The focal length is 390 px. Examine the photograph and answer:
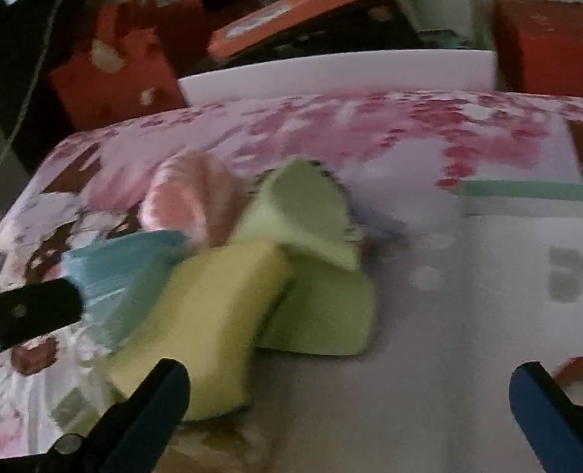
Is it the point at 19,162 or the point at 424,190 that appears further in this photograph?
the point at 19,162

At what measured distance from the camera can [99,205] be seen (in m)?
0.379

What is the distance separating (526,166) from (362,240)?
0.157m

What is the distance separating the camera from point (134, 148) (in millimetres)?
446

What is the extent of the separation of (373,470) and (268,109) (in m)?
0.369

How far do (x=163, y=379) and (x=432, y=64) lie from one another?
15.80 inches

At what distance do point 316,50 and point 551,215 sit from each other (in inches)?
13.60

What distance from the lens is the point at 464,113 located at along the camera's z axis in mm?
323

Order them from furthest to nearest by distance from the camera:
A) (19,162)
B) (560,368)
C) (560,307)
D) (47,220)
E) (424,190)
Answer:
1. (19,162)
2. (47,220)
3. (424,190)
4. (560,307)
5. (560,368)

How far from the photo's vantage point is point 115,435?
7.3cm

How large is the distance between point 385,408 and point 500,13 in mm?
559

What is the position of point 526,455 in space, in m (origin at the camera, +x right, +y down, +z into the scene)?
(0.105, 0.102, 0.132)

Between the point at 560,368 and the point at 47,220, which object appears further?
the point at 47,220

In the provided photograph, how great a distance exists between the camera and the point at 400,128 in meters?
0.331

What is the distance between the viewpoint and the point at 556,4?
433 mm

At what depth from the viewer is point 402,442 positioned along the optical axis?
158mm

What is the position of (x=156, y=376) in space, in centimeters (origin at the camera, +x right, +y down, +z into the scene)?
(-3.8, 3.8, 9.6)

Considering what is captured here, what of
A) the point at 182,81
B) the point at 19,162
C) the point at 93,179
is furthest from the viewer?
the point at 19,162

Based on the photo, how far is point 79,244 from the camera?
33.8 centimetres

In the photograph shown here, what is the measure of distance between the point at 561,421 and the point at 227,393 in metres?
0.114

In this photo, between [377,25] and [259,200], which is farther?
[377,25]

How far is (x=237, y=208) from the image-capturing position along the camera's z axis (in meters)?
0.256

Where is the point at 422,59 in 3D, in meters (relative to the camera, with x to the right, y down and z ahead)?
(0.136, -0.195, 0.371)
